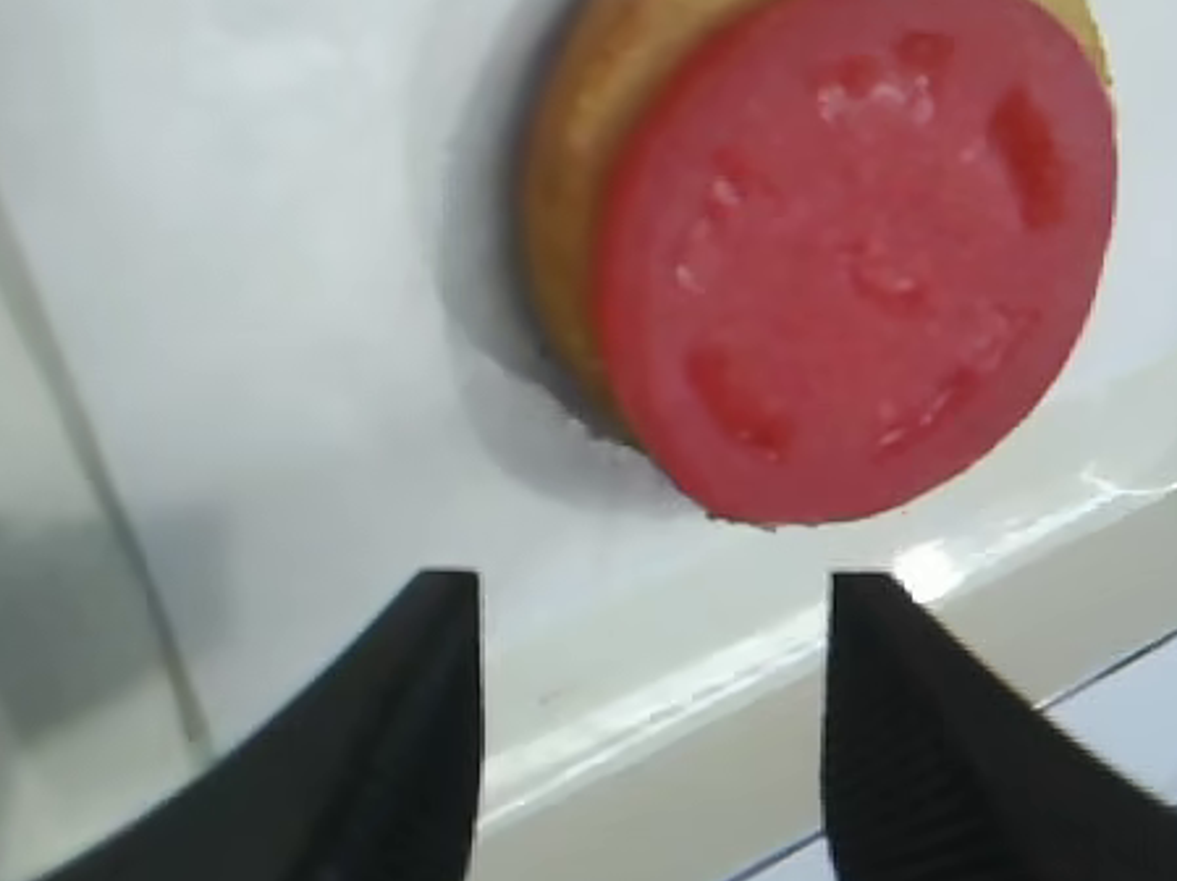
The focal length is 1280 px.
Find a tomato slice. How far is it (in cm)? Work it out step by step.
Pixel: (863, 192)
Opposite edges: (646, 448), (1063, 31)
Span in the image = √((1063 - 646)² + (448 - 31)²) = 590 px
Real span ≈ 7.9 cm
Distance = focal length · real span / span in the image = 1280 · 7.9 / 590 = 17.1 cm
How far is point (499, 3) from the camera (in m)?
0.163
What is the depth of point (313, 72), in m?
0.154
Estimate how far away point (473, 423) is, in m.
0.184
